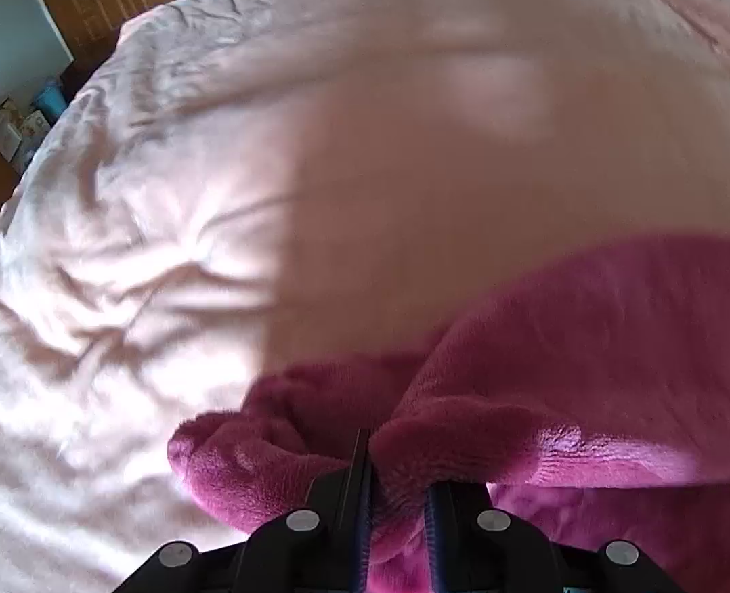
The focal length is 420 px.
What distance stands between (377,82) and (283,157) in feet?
0.456

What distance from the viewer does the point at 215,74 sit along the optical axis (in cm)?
61.9

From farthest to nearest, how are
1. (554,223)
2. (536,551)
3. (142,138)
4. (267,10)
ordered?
(267,10), (142,138), (554,223), (536,551)

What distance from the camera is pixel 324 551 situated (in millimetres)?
68

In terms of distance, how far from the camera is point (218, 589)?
0.199 feet

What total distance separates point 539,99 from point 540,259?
0.213 meters

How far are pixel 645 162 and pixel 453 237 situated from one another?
8.96 inches

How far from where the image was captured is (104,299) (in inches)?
14.80

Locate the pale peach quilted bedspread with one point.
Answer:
(335, 170)

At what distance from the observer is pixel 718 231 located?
28.8 cm

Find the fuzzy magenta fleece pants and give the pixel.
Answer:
(674, 376)

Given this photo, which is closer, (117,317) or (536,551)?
(536,551)

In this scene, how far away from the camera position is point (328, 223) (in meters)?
0.366

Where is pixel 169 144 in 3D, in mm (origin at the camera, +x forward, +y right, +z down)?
(436, -235, -184)

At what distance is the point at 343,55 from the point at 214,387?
1.717 feet

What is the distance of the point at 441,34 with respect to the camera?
1.924 ft

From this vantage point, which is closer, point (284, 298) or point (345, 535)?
point (345, 535)

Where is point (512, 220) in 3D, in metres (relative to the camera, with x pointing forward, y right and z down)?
(0.333, 0.123, -0.066)

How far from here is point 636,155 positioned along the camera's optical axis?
0.342 m
